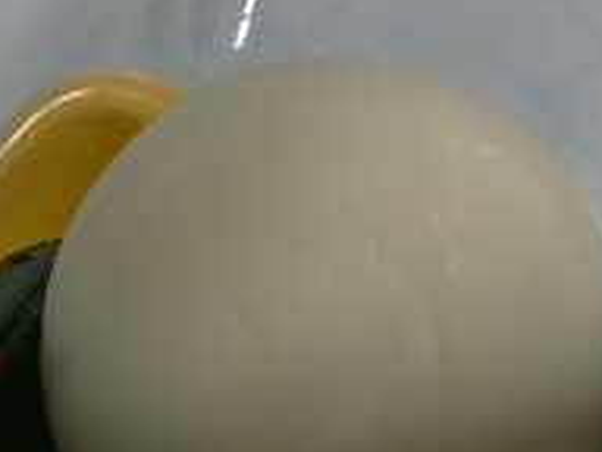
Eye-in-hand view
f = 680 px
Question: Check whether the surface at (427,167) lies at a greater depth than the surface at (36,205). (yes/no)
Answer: no

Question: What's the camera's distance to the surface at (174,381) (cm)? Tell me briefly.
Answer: The estimated depth of the surface at (174,381) from the camera is 7.0 centimetres.

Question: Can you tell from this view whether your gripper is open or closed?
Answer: No, not enough of my gripper is clearly visible to tell whether it is open or closed.

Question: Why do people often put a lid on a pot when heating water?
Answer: A lid keeps heat and steam in, so the water heats up faster.

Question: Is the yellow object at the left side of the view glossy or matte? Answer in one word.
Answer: Glossy

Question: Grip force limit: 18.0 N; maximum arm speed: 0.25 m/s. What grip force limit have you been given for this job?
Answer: My grip force limit for this job is 18.0 N.

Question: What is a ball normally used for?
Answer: A ball is normally used for playing games and sports.

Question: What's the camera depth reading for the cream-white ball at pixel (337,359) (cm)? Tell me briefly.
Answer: Looking through the camera, the cream-white ball at pixel (337,359) is about 6.9 centimetres away.

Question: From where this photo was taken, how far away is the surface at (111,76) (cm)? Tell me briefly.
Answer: Relative to the camera, the surface at (111,76) sits at a depth of 12.0 centimetres.

